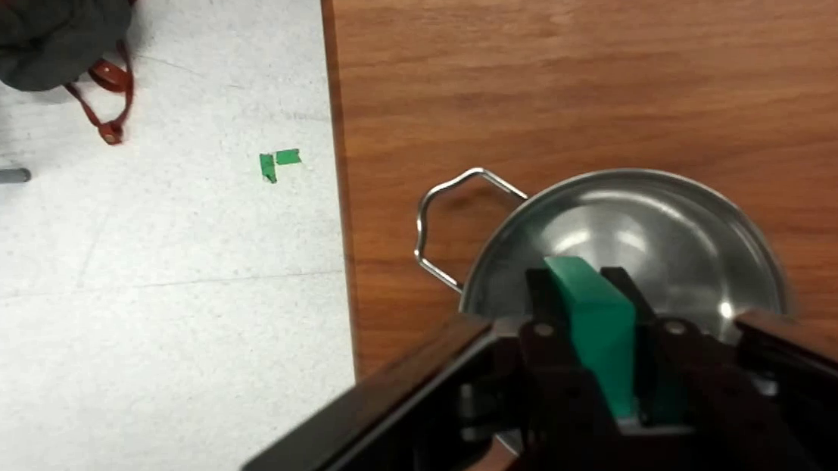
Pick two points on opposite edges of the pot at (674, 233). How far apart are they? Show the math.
Real size ≈ 11.6 cm
Edge pixels: (417, 231), (776, 260)
Size in the image = √((776 - 417)² + (260 - 231)²) = 360 px
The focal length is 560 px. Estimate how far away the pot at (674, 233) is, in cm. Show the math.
Depth = focal length × real size / size in the image = 560 × 11.6 / 360 = 18.0 cm
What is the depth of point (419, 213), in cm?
19.3
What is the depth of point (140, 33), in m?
0.960
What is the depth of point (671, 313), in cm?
18.1
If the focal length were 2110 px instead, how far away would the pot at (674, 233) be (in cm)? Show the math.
Depth = focal length × real size / size in the image = 2110 × 11.6 / 360 = 68.0 cm
